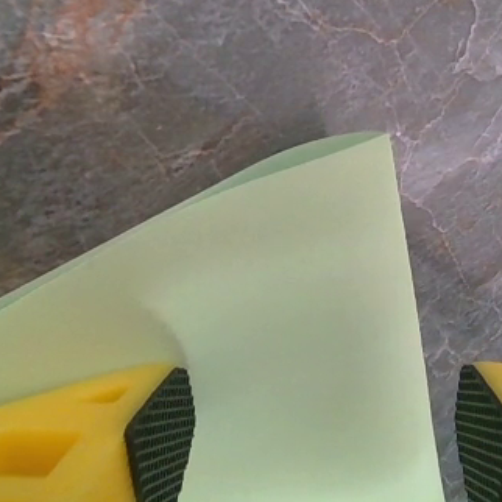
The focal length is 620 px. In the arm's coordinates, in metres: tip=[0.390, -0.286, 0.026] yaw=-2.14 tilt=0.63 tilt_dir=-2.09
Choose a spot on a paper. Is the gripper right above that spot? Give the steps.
Paper: pixel (268, 284)
Where the gripper would land: (287, 353)
Gap right in the picture ≈ -0.002 m
Gap up in the picture ≈ 0.014 m
Picture right, in the arm's axes = (cos(yaw), sin(yaw)) = (cos(-2.14), sin(-2.14)) = (-0.539, -0.842)
Picture up, in the arm's axes = (-sin(yaw), cos(yaw)) = (0.842, -0.539)
Move = gap right × picture right + gap up × picture up = -0.002 × (-0.539, -0.842) + 0.014 × (0.842, -0.539) = (0.013, -0.006) m
Target = tip + move = (0.390, -0.286) + (0.013, -0.006) = (0.403, -0.292) m
Length of the move = √(0.013² + (-0.006)²) = 0.014 m
Lined up (within 0.02 m)? 0.014 < 0.02, so yes
